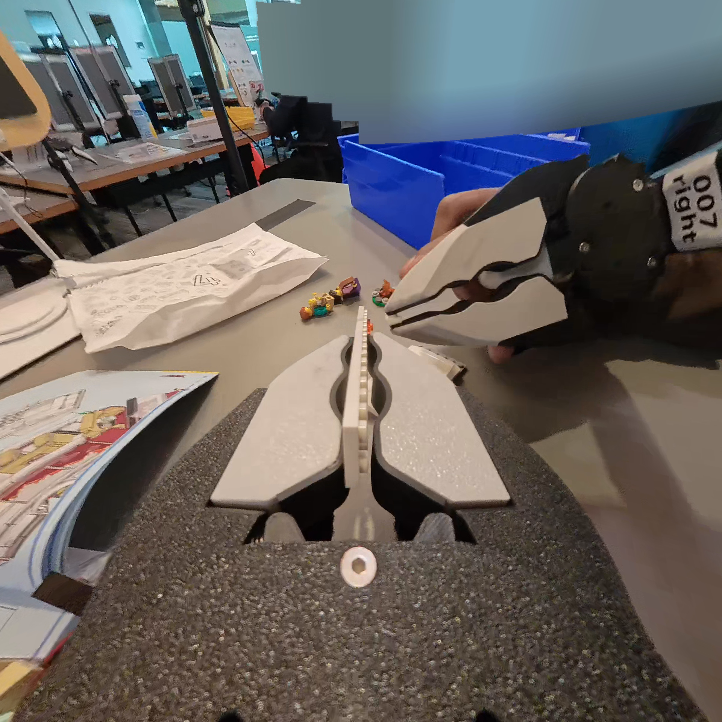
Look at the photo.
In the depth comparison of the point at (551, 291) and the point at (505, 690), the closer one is the point at (505, 690).
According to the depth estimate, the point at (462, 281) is 15.3cm from the camera.
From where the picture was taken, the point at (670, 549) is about 15.8cm away.
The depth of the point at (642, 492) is 17.8cm.
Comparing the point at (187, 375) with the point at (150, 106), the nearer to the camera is the point at (187, 375).
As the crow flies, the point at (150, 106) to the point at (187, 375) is 373.4cm.
